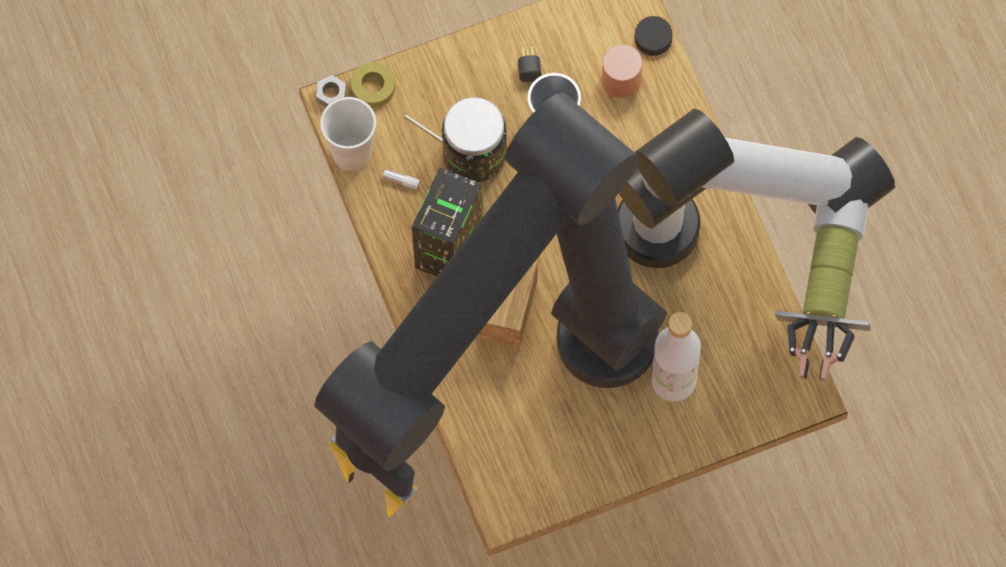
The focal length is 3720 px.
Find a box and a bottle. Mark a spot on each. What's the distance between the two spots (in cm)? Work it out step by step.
Box: at (445, 220), depth ≈ 493.9 cm
Bottle: at (676, 359), depth ≈ 487.3 cm
Difference across the image ≈ 35.4 cm
Depth difference = 493.9 - 487.3 = 6.6 cm
Total distance = sqrt(difference across the image^2 + depth difference^2) = sqrt(35.4^2 + 6.6^2) = 36.0 cm
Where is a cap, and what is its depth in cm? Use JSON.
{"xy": [653, 35], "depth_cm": 518.0}
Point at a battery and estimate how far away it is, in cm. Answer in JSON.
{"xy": [401, 179], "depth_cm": 511.5}
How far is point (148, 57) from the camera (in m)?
5.857
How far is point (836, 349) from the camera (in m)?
5.683
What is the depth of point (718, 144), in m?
4.745
